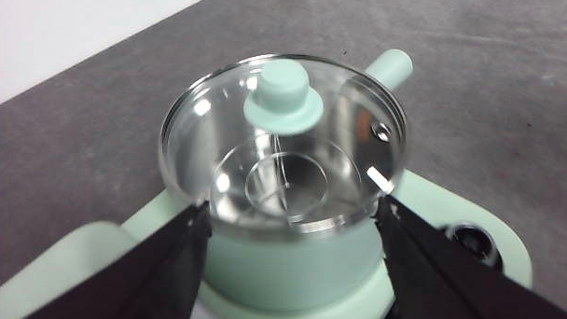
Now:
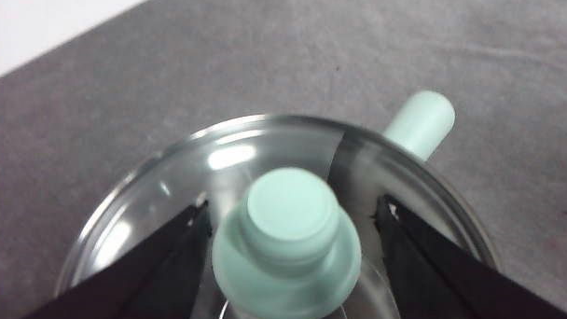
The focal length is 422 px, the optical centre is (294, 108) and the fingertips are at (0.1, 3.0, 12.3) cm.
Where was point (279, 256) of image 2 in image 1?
[276, 95]
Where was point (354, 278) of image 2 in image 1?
[319, 118]
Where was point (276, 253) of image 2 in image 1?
[275, 94]
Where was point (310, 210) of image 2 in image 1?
[294, 76]
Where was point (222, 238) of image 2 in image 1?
[249, 100]
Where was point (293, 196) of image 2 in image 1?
[286, 70]
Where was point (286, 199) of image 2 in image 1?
[282, 71]
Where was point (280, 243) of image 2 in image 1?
[276, 87]
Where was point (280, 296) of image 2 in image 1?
[277, 120]
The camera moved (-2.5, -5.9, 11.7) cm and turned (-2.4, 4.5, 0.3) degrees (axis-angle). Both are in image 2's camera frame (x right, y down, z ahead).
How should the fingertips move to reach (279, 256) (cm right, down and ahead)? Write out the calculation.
Match in image 1: (276, 95)
Lens distortion: small
Without the rotation = (276, 95) rotated by (2.4, -4.5, -0.3) degrees = (242, 77)
Parallax in y = 77 - 256 = -179 px
Pixels from centre = 77 - 108 = -31 px
Depth = (focal length × move down - pixels from centre × move ahead) / parallax = (422 × (-5.9) - (-31) × 11.7) / (-179) = (-2489.8 - (-362.7)) / (-179) = -2127.1 / (-179) = 11.9 cm
Right of the camera = (x - centre x) × depth / focal length = (279 - 294) × 11.9 / 422 = -0.4 cm
Down from the camera = (y - centre y) × depth / focal length = (256 - 108) × 11.9 / 422 = 4.2 cm
Offset = (right, down, depth) - fingertips = (-0.4, 4.2, 11.9) - (0.1, 3.0, 12.3) = (-0.5, 1.2, -0.4) cm
Between the fingers? yes
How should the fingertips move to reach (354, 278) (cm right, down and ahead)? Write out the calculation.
Match in image 1: (319, 118)
Lens distortion: small
Without the rotation = (319, 118) rotated by (2.4, -4.5, -0.3) degrees = (286, 100)
Parallax in y = 100 - 278 = -178 px
Pixels from centre = 100 - 108 = -8 px
Depth = (focal length × move down - pixels from centre × move ahead) / parallax = (422 × (-5.9) - (-8) × 11.7) / (-178) = (-2489.8 - (-93.6)) / (-178) = -2396.2 / (-178) = 13.5 cm
Right of the camera = (x - centre x) × depth / focal length = (354 - 294) × 13.5 / 422 = 1.9 cm
Down from the camera = (y - centre y) × depth / focal length = (278 - 108) × 13.5 / 422 = 5.4 cm
Offset = (right, down, depth) - fingertips = (1.9, 5.4, 13.5) - (0.1, 3.0, 12.3) = (1.8, 2.4, 1.2) cm
Between the fingers? no
